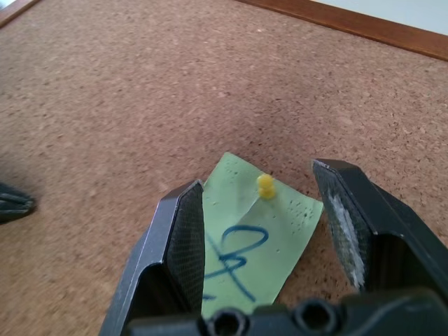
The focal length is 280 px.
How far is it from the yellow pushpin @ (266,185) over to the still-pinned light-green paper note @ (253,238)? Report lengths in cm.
2.6 centimetres
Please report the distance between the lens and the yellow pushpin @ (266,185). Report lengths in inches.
5.2 inches
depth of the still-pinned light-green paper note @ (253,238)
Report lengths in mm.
130 millimetres
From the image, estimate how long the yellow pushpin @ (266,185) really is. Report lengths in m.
0.013 metres
